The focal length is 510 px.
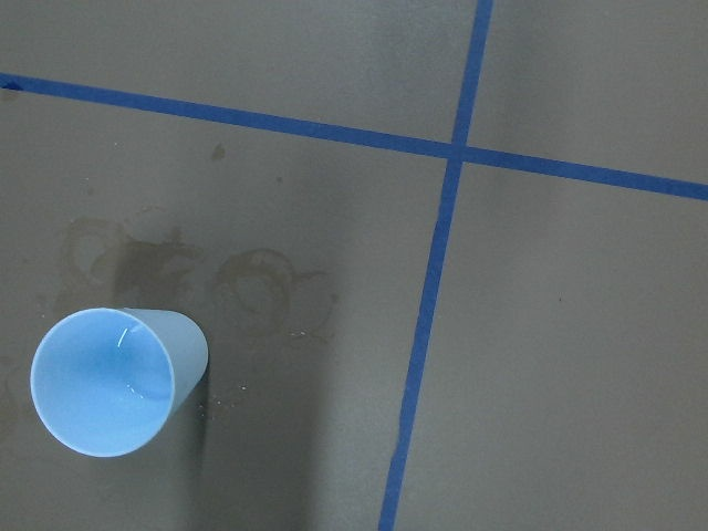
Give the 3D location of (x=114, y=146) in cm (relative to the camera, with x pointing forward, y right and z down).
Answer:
(34.1, -16.0, -7.8)

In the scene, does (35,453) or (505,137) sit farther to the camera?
(35,453)

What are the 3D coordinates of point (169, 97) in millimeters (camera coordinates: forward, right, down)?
(339, -122, -110)

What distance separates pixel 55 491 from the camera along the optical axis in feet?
1.150

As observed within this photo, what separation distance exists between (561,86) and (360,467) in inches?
11.01

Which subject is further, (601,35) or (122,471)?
(122,471)

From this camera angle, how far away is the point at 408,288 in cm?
33.4

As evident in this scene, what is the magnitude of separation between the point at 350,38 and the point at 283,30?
0.144 feet

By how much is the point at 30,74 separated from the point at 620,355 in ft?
1.421

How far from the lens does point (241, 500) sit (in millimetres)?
343

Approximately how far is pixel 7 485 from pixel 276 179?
0.283 metres

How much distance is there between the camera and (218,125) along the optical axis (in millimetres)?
337

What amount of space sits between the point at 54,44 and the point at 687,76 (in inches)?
16.30

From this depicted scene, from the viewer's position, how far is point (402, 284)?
334 millimetres

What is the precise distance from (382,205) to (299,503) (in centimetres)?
20.7

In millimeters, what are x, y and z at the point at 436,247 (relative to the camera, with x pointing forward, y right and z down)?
(332, 53, -11)

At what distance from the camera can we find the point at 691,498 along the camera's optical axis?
328 mm

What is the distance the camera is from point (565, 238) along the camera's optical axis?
0.328 meters

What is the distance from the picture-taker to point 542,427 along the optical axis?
33.2cm

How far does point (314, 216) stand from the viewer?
336 millimetres
